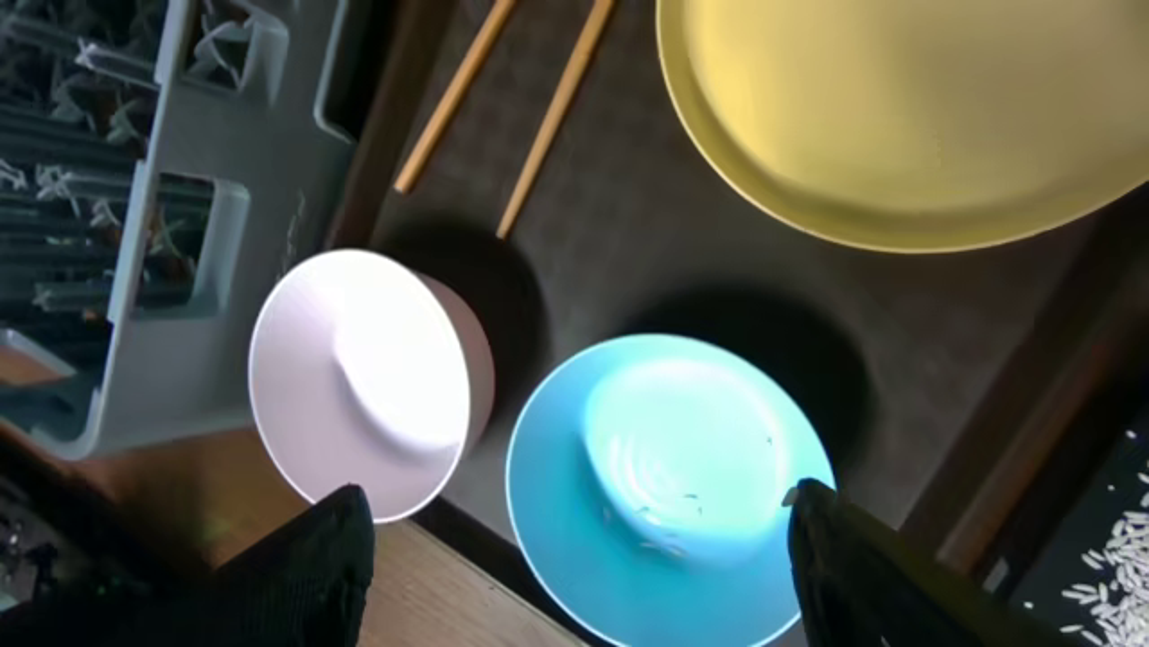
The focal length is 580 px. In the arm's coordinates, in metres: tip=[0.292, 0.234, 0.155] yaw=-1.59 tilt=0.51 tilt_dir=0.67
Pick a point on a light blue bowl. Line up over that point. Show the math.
Light blue bowl: at (665, 443)
Where the gripper would land: (697, 393)
Gap right in the picture ≈ -0.014 m
Gap up in the picture ≈ -0.023 m
Picture right, in the arm's axes = (cos(yaw), sin(yaw)) = (cos(-1.59), sin(-1.59)) = (-0.019, -1.000)
Picture up, in the arm's axes = (-sin(yaw), cos(yaw)) = (1.000, -0.019)
Move = gap right × picture right + gap up × picture up = -0.014 × (-0.019, -1.000) + (-0.023) × (1.000, -0.019) = (-0.023, 0.014) m
New position = tip + move = (0.292, 0.234) + (-0.023, 0.014) = (0.269, 0.248) m
Length of the move = √((-0.023)² + 0.014²) = 0.027 m
Lined up already (within 0.02 m)? 0.027 ≥ 0.02, so no
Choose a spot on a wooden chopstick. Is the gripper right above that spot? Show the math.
Wooden chopstick: at (568, 74)
Where the gripper would land: (697, 393)
Gap right in the picture ≈ -0.058 m
Gap up in the picture ≈ 0.136 m
Picture right, in the arm's axes = (cos(yaw), sin(yaw)) = (cos(-1.59), sin(-1.59)) = (-0.019, -1.000)
Picture up, in the arm's axes = (-sin(yaw), cos(yaw)) = (1.000, -0.019)
Move = gap right × picture right + gap up × picture up = -0.058 × (-0.019, -1.000) + 0.136 × (1.000, -0.019) = (0.137, 0.055) m
New position = tip + move = (0.292, 0.234) + (0.137, 0.055) = (0.429, 0.289) m
Length of the move = √(0.137² + 0.055²) = 0.148 m
Lined up (within 0.02 m)? 0.148 ≥ 0.02, so no
